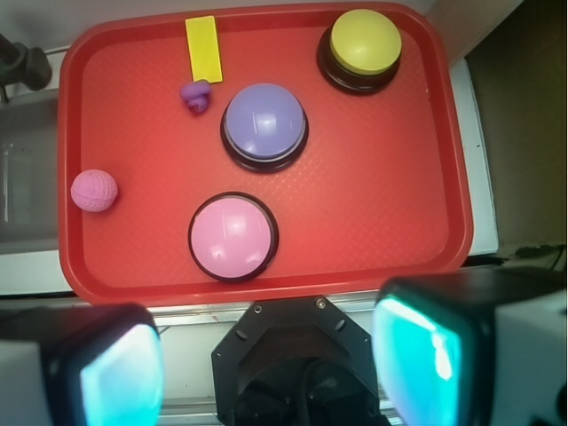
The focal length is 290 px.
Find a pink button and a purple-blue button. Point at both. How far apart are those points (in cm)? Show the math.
Pink button: at (232, 236), depth: about 25.9 cm
Purple-blue button: at (264, 125), depth: about 27.0 cm
Offset in the image plane: about 10.6 cm
Depth offset = 27.0 - 25.9 = 1.1 cm
Distance = sqrt(offset in the image plane^2 + depth offset^2) = sqrt(10.6^2 + 1.1^2) = 10.7 cm
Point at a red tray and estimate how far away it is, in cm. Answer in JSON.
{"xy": [391, 204], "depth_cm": 29.7}
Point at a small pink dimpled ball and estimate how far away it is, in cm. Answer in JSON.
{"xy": [95, 191], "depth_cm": 26.6}
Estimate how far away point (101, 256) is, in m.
0.289
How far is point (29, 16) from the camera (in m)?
0.262
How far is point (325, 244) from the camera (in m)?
0.293
